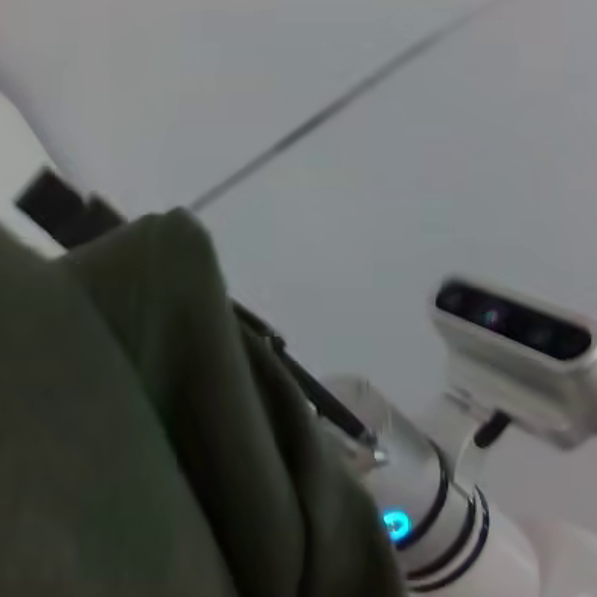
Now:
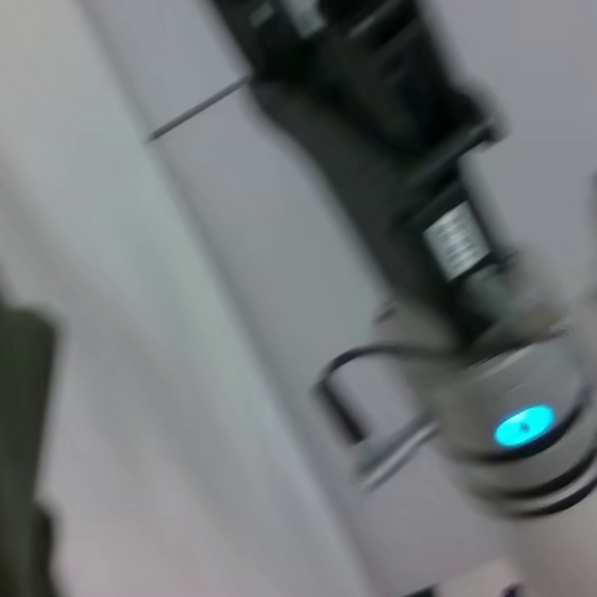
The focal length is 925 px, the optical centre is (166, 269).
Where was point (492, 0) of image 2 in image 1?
[411, 117]
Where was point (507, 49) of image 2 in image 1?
[429, 158]
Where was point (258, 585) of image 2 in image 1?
out of view
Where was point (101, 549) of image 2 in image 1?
out of view
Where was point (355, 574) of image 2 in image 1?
out of view
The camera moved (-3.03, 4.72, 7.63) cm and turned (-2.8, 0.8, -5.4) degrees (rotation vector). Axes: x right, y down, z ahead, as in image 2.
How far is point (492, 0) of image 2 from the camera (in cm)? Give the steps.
In image 1: (411, 117)
Lens distortion: small
Corrected for the turn = (411, 117) rotated by (2.8, -0.8, 5.4) degrees = (415, 94)
Shift in y = 94 − 0 = 94 px
Pixels from centre = 94 − 269 = -175 px
Depth = (focal length × move down − pixels from centre × move ahead) / shift = (925 × 4.72 − (-175) × 7.63) / 94 = (4366 − (-1335.25)) / 94 = 5701.25 / 94 = 60.7 cm
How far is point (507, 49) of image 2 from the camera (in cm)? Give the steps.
In image 1: (429, 158)
Lens distortion: small
Corrected for the turn = (429, 158) rotated by (2.8, -0.8, 5.4) degrees = (428, 137)
Shift in y = 137 − 49 = 88 px
Pixels from centre = 137 − 269 = -132 px
Depth = (focal length × move down − pixels from centre × move ahead) / shift = (925 × 4.72 − (-132) × 7.63) / 88 = (4366 − (-1007.16)) / 88 = 5373.16 / 88 = 61.1 cm
